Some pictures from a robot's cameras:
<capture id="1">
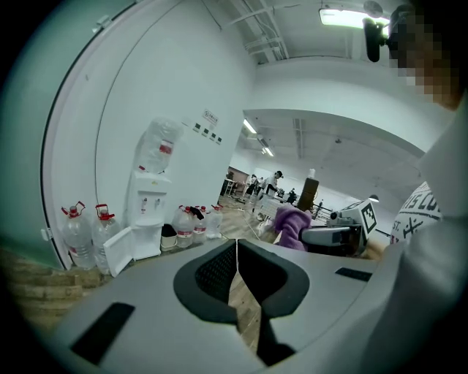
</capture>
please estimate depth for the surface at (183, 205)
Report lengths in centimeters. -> 131 centimetres.
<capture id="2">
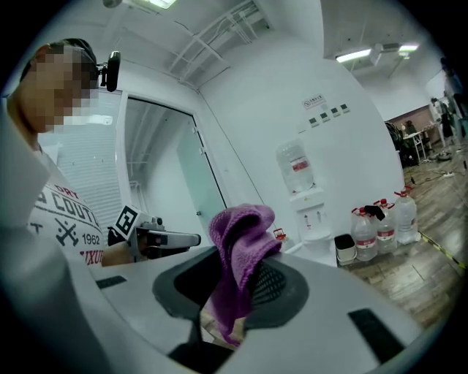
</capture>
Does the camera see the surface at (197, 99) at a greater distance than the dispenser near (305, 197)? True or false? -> True.
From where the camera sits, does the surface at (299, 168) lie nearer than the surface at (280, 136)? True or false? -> True.
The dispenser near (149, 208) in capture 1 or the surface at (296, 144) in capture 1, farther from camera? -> The surface at (296, 144) in capture 1.
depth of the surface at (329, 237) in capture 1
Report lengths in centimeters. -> 14 centimetres.
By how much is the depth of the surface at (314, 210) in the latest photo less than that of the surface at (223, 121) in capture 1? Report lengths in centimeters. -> 58 centimetres.
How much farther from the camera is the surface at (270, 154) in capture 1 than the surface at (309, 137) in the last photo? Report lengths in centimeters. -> 391 centimetres.
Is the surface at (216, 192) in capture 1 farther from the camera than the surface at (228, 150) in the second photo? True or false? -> True.
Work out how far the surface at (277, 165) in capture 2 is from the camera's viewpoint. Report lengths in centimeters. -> 112 centimetres.
